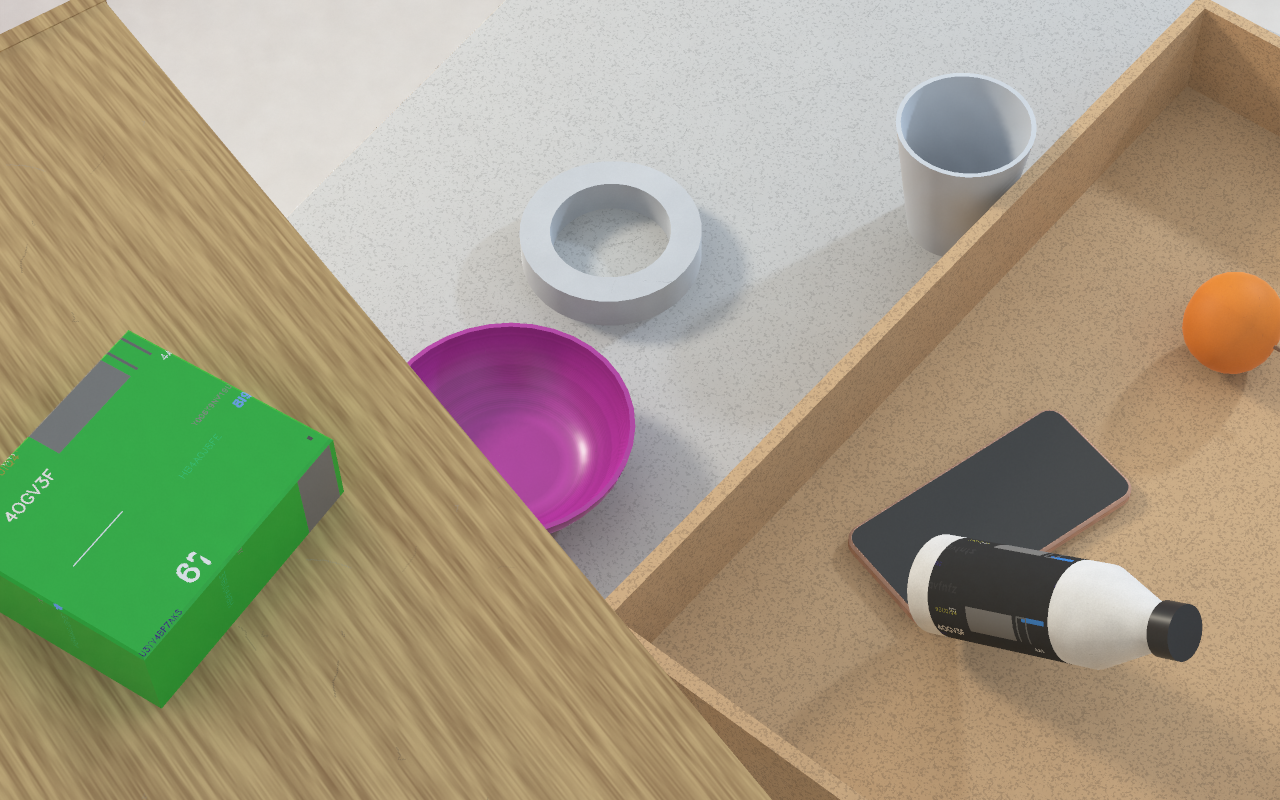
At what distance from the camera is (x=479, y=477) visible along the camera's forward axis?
2.311 ft

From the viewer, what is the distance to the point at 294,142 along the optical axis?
8.996ft

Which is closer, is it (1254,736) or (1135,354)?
(1254,736)

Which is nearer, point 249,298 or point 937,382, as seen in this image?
point 249,298

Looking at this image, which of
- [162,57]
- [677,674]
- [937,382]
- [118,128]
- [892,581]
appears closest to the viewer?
[118,128]

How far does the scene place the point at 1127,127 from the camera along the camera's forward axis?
159.8 cm

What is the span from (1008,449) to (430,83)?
47.4 cm

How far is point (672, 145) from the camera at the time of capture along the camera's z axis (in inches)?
64.35

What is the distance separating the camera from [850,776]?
136.0cm

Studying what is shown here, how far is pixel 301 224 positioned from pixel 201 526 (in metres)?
0.954

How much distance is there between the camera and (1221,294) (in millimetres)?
1475

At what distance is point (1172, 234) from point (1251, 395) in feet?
0.427

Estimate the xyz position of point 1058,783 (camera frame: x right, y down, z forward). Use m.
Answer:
(0.227, 0.208, 1.355)

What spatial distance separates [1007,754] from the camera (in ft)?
4.481

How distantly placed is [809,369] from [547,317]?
167mm

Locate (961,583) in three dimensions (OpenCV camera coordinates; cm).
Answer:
(17.4, 9.9, 135.1)

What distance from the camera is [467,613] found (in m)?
0.678
